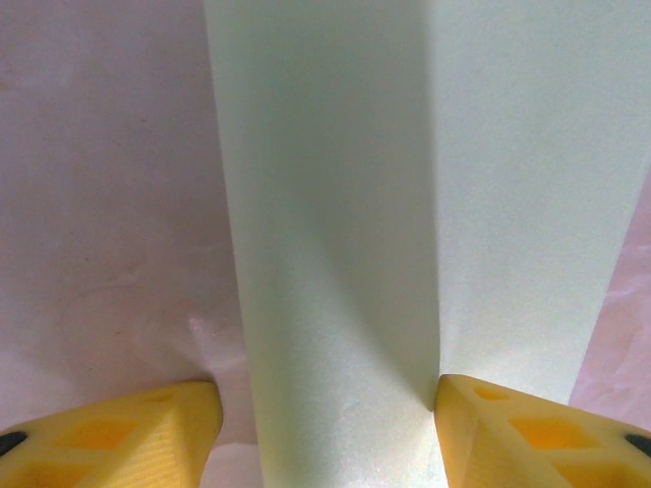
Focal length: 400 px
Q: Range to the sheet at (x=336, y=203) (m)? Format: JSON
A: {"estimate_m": 0.074}
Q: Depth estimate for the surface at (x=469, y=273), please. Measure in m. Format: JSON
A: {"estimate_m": 0.088}
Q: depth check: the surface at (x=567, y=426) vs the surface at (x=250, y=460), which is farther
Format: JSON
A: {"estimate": "surface at (x=250, y=460)"}
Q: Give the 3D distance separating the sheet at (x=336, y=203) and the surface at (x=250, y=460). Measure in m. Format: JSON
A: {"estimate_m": 0.070}
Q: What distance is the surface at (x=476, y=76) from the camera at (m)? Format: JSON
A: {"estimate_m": 0.071}
